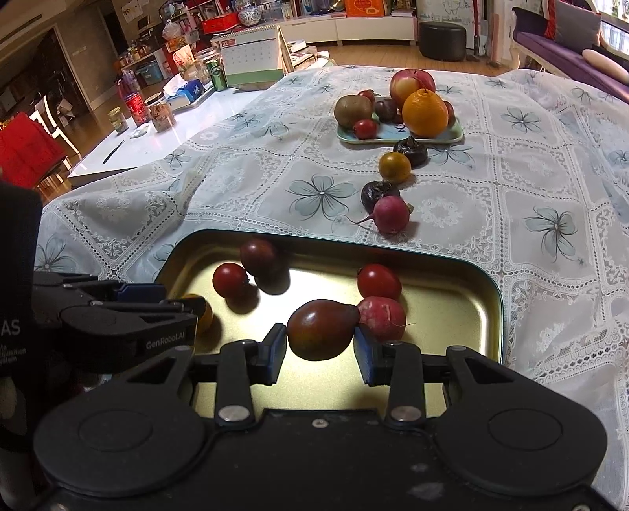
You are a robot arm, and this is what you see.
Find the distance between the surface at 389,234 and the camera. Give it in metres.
It's 0.280 meters away.

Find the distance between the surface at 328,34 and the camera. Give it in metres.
It's 2.244 meters away.

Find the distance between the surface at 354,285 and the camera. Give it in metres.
It's 0.255 meters away.

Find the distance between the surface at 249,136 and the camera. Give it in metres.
It's 0.412 meters away.

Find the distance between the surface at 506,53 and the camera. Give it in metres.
It's 1.588 meters away.

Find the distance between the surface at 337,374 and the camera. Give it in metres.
It's 0.211 meters away.

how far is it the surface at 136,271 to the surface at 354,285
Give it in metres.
Just about 0.257 meters.

